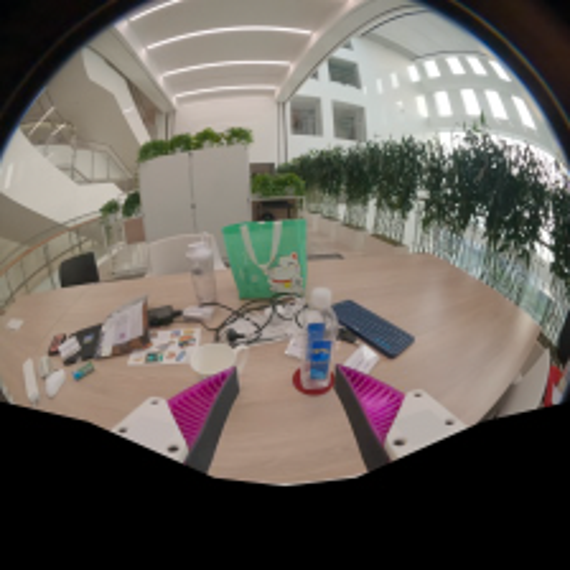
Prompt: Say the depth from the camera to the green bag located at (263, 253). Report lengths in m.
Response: About 0.699 m from the camera.

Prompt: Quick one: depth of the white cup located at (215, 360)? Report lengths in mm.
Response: 388 mm or so.

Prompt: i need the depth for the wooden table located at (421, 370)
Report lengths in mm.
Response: It's 429 mm away.

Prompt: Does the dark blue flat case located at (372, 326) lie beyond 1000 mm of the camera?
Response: no

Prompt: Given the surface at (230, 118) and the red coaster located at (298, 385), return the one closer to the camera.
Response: The closer one is the red coaster located at (298, 385).

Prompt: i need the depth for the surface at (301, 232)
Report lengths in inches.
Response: The depth is 27.8 in.

